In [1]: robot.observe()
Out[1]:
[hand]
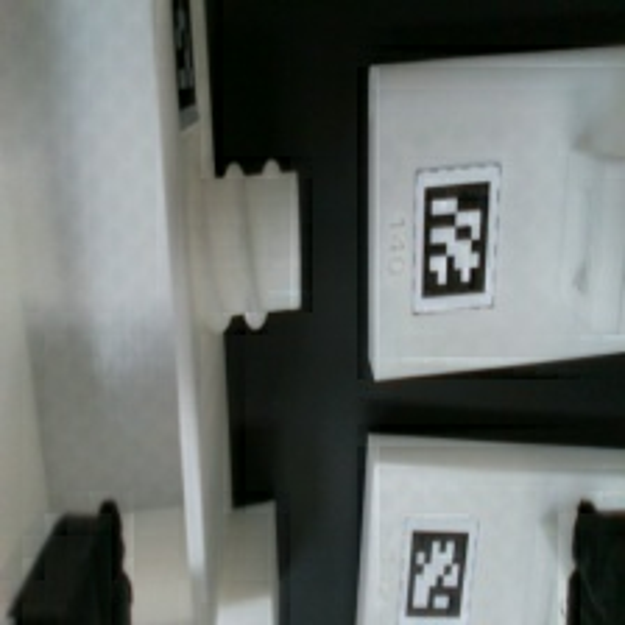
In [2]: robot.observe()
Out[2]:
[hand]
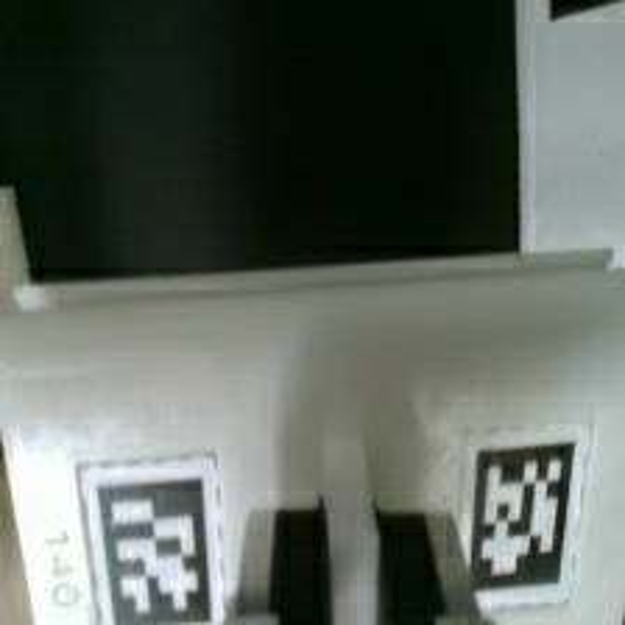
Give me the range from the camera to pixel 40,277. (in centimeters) 15.1 centimetres
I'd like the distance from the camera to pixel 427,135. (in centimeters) 15.1 centimetres
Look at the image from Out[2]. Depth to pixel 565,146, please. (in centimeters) 15.5 centimetres
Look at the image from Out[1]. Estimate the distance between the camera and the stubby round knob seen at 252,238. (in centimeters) 10.4 centimetres
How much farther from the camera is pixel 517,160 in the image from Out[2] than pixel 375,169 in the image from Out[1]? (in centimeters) 2.5 centimetres
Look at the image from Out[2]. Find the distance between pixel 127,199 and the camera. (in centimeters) 14.9 centimetres
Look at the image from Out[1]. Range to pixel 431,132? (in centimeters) 12.9 centimetres
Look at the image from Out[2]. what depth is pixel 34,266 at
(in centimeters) 15.1 centimetres
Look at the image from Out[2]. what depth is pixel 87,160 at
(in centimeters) 14.7 centimetres
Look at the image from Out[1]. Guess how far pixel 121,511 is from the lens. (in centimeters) 15.4 centimetres
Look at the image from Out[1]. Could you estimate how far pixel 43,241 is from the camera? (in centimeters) 13.7 centimetres
